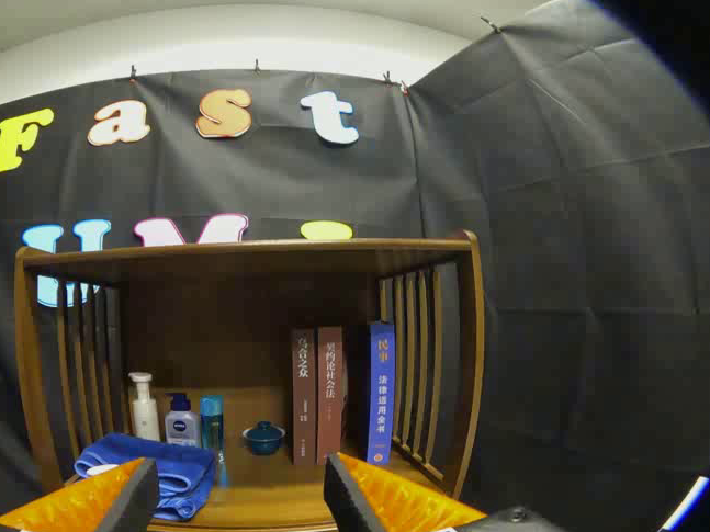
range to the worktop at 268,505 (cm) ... 35.6
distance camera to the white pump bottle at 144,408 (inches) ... 18.5
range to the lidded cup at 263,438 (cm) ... 52.2
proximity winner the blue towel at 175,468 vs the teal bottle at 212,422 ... blue towel
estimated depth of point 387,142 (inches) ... 50.4
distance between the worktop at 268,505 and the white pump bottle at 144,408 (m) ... 0.285
